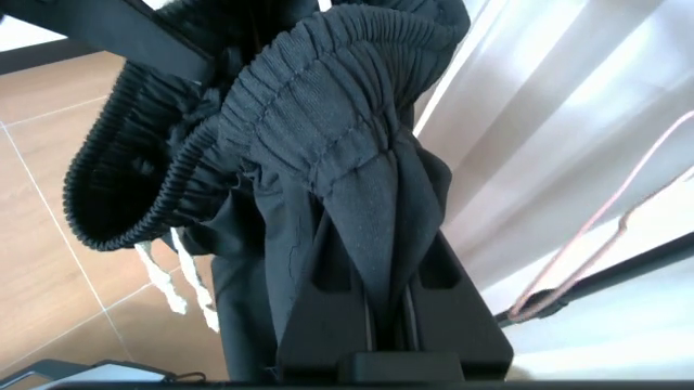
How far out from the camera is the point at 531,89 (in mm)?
629

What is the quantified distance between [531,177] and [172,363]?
111.8 centimetres

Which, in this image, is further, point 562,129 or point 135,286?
point 135,286

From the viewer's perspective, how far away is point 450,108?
77.0 cm

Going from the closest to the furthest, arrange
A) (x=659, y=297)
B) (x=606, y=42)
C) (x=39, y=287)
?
(x=606, y=42), (x=659, y=297), (x=39, y=287)

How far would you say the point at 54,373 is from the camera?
78.0cm

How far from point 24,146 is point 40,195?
8.06 inches

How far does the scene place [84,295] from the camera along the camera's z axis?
1.070m

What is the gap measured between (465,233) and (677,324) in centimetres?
45.1

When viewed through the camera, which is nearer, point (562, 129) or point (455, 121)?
point (562, 129)

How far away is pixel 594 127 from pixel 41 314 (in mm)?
1468

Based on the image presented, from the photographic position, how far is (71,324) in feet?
3.390

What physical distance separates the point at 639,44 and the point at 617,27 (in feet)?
0.127

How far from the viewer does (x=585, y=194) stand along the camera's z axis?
66.4 centimetres

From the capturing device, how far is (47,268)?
105.9 cm

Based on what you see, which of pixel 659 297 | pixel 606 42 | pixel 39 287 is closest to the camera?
pixel 606 42

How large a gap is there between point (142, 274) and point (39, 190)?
1.451 ft

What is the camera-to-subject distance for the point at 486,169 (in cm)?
79.3

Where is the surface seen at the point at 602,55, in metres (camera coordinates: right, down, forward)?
(0.394, -0.217, 0.528)

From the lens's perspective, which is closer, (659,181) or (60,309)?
(659,181)

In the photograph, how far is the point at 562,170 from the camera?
0.670m

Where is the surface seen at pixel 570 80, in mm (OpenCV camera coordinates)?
(377, -194, 577)

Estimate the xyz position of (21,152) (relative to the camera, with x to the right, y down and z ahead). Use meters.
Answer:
(-1.107, -0.153, 1.176)
